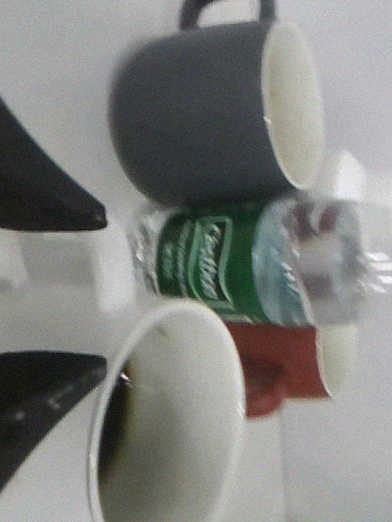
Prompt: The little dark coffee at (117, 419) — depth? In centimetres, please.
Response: I'd say 20.2 centimeters.

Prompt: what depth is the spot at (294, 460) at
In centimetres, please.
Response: It's roughly 42.8 centimeters from the lens.

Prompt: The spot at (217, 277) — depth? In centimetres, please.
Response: The camera is 22.3 centimeters from the spot at (217, 277).

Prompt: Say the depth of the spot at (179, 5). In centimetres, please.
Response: I'd estimate 31.0 centimeters.

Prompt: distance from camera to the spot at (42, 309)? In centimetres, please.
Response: Looks like 15.5 centimeters.

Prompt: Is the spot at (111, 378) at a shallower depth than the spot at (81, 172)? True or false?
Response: true

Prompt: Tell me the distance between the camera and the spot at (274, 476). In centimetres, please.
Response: That's 41.5 centimeters.

